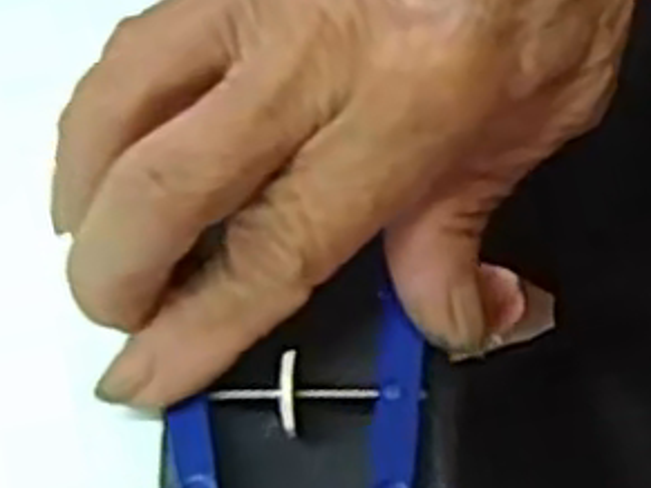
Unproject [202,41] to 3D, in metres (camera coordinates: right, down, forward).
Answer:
(-0.021, -0.035, 0.231)

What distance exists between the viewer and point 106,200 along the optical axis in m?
0.221

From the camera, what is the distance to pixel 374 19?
0.216 meters

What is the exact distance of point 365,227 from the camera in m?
0.227

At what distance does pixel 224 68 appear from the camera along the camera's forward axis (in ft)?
0.754

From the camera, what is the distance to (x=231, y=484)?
0.806 ft

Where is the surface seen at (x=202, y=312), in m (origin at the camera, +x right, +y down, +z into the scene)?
(-0.021, 0.012, 0.236)

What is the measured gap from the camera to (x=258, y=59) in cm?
22.5

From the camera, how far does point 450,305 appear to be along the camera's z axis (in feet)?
0.785

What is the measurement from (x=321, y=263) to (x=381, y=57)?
1.52 inches

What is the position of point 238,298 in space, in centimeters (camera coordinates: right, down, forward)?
(-1.5, 0.9, 23.3)

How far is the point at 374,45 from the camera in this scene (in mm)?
213

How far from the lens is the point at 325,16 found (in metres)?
0.220
